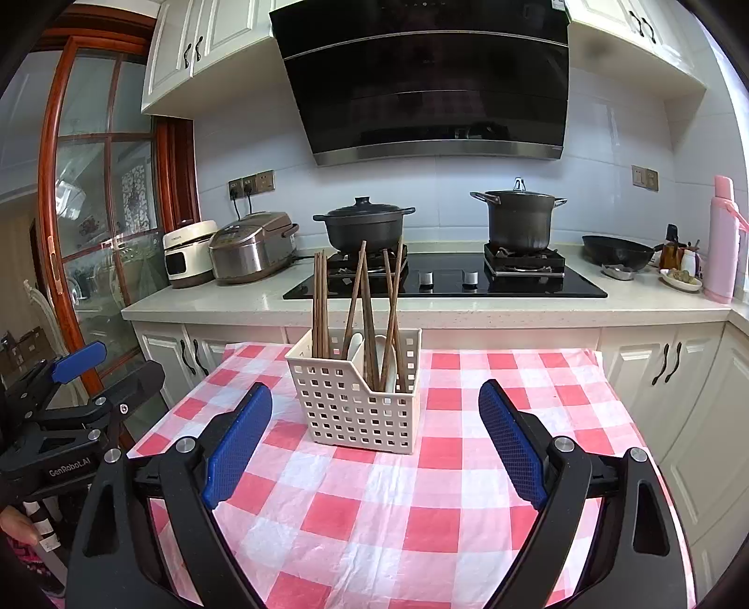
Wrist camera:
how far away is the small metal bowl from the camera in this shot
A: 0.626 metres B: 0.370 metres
A

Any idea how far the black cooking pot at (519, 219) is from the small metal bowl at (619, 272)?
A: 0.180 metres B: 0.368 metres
B

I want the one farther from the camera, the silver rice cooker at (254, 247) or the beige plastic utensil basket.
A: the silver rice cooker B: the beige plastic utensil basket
A

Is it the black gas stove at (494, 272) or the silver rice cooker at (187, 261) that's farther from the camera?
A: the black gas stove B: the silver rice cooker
B

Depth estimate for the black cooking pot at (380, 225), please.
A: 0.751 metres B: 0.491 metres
A

